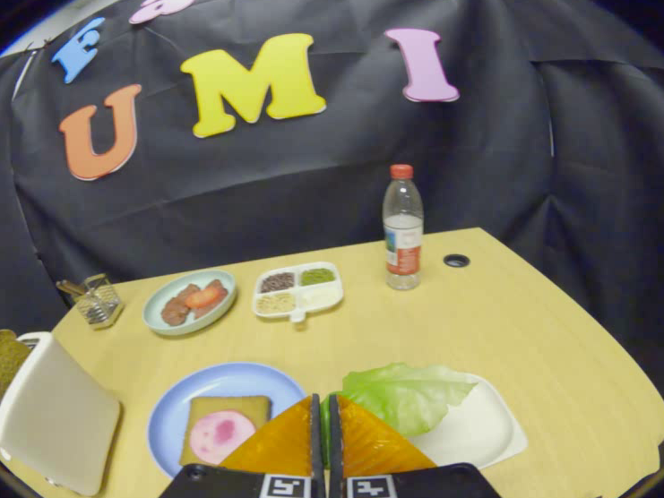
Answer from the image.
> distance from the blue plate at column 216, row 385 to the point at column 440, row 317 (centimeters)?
roughly 34.2 centimeters
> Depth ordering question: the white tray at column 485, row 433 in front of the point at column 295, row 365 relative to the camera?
yep
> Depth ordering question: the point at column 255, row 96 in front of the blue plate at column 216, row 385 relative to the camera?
nope
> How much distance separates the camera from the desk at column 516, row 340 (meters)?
roughly 0.325 meters
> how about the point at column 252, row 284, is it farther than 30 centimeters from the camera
yep
